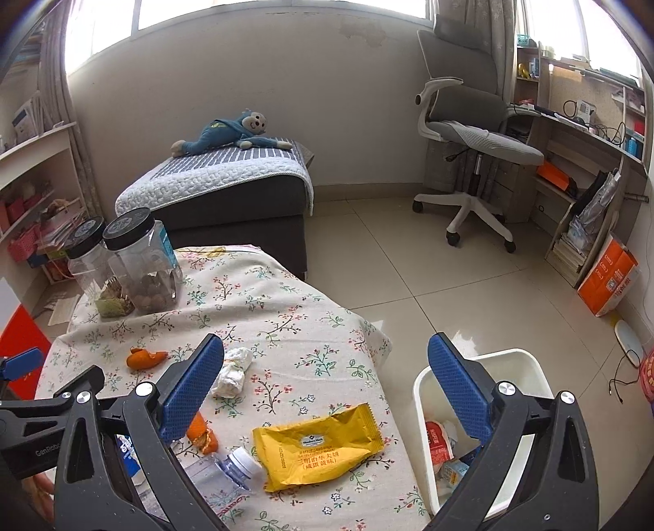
The surface at x=113, y=288 appears at a camera distance of 13 inches.
Between the surface at x=246, y=273 and the surface at x=251, y=76, the one more in the foreground is the surface at x=246, y=273.
The camera is separated from the surface at x=485, y=233 by 42 inches.
As for the surface at x=471, y=199 and the surface at x=317, y=419, the farther away is the surface at x=471, y=199.
In the real scene, the surface at x=237, y=404 and the surface at x=113, y=288 are separated by 12 inches, point to point.
The photo places the surface at x=237, y=404 at a depth of 10 inches.
